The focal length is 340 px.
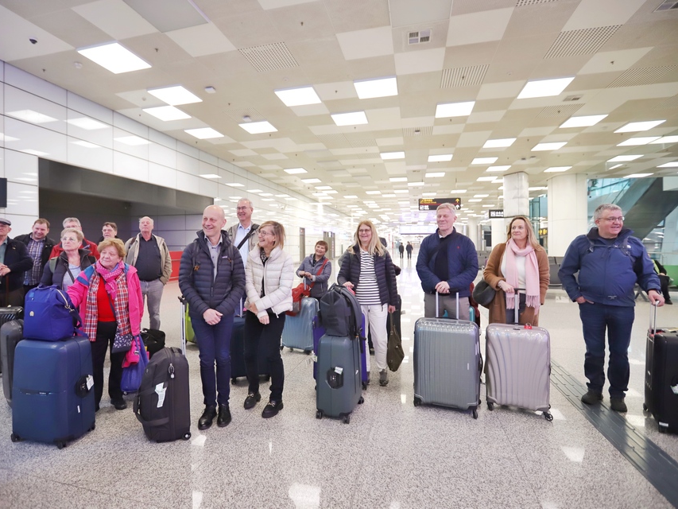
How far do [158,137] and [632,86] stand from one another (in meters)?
12.2

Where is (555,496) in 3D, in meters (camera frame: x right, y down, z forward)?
(1.20, 1.34, 1.91)

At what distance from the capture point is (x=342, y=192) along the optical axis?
69.5ft

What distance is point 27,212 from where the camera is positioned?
6958 millimetres

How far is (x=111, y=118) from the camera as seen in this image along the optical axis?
8.70 m

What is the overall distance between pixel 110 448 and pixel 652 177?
906 inches

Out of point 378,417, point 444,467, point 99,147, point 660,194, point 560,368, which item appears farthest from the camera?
point 660,194

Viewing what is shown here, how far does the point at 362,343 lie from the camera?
317 centimetres

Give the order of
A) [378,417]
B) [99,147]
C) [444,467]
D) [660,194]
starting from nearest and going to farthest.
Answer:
1. [444,467]
2. [378,417]
3. [99,147]
4. [660,194]

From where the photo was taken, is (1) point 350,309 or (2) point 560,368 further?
(2) point 560,368

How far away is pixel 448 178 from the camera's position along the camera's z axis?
1695cm

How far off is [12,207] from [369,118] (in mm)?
8255

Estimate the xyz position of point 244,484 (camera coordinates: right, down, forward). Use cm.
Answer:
(-56, 135, 199)

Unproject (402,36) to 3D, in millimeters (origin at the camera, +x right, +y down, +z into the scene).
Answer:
(1039, -3578, 5625)

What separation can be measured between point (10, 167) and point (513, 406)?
9.30 meters

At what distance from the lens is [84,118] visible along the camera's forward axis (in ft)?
26.2

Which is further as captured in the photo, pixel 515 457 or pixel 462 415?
pixel 462 415

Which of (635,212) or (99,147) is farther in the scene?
(635,212)

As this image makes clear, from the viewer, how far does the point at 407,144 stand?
11.5 metres

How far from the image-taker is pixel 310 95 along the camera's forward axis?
781 cm

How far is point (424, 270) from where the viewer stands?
3482mm

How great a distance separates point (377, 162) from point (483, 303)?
11.3m

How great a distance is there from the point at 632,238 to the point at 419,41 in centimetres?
454
